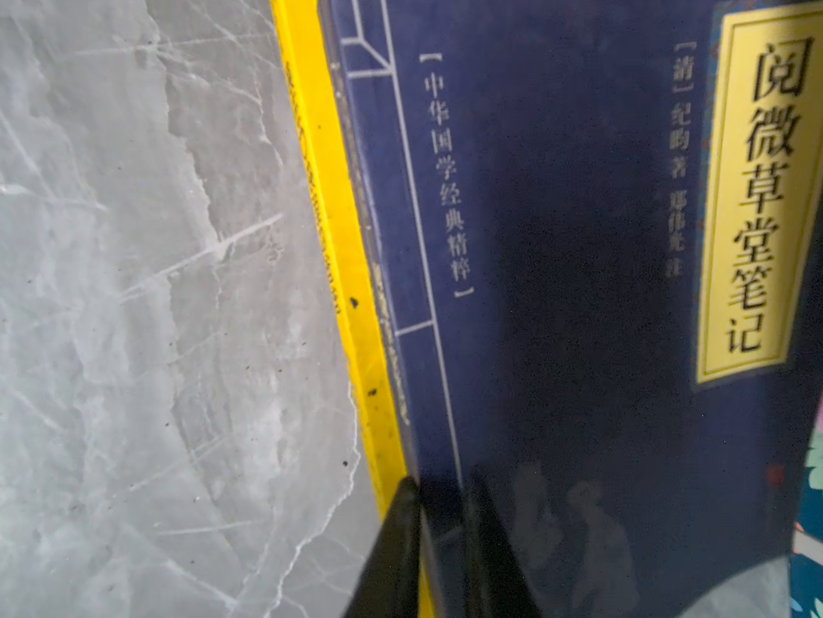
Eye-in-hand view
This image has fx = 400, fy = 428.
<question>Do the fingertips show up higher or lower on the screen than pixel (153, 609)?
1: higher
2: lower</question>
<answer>1</answer>
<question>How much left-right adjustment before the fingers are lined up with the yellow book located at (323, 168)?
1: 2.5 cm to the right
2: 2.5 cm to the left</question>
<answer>2</answer>
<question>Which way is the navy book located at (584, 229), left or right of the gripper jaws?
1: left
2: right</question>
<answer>2</answer>
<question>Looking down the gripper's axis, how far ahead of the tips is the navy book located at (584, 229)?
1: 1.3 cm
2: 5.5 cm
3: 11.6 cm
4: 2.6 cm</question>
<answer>4</answer>
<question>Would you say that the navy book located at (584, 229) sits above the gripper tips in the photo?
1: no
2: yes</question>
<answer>2</answer>
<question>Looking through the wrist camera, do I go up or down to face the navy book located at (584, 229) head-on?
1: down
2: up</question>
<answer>2</answer>
